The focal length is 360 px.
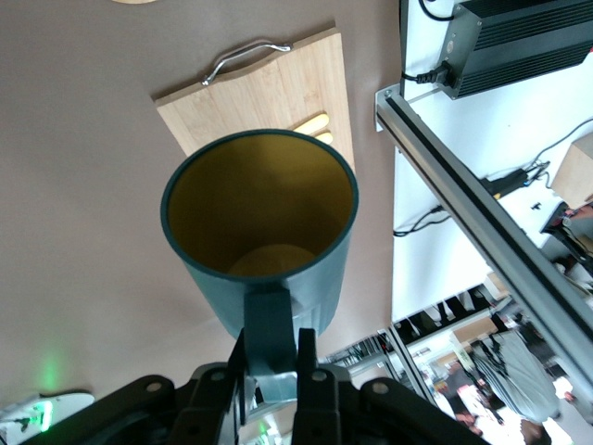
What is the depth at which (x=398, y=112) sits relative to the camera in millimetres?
530

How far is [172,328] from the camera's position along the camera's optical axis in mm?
884

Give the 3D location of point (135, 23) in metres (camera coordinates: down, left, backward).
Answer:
(-0.207, 0.167, -0.362)

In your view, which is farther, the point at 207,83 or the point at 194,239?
the point at 207,83

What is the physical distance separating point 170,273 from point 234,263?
529 mm

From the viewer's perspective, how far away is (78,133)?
0.428m

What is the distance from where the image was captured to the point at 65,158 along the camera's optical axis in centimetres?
44.6

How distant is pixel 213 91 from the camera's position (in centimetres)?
43.1

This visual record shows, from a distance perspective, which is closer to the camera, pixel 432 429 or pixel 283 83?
pixel 432 429

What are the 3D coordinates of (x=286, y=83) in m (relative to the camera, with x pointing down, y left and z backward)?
(-0.183, 0.016, -0.460)

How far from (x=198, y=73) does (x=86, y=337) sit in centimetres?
64.9

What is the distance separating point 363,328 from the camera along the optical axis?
1465 millimetres

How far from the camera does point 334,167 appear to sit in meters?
0.167

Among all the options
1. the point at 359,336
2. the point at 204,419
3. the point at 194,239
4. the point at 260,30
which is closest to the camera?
the point at 204,419

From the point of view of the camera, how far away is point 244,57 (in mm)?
426

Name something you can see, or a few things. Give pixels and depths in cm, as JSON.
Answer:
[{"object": "cup", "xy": [260, 233], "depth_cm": 22.6}]

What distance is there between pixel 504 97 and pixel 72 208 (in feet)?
2.490

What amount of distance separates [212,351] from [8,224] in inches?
28.37
